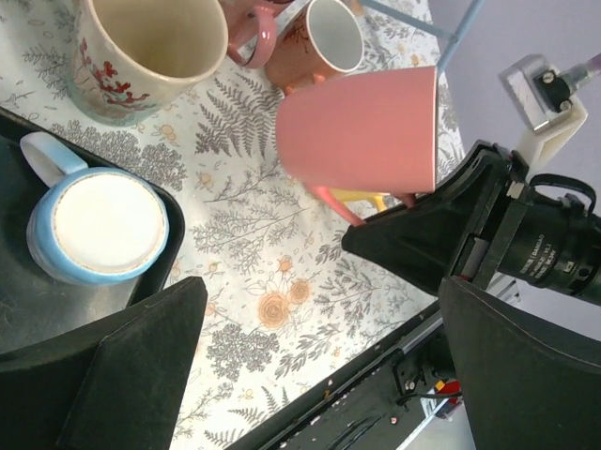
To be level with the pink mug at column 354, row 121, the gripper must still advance 12.3 centimeters.
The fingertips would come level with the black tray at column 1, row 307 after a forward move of 6.8 centimeters.
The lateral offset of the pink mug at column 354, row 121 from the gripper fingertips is 1.6 centimeters to the right.
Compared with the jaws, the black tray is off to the left.
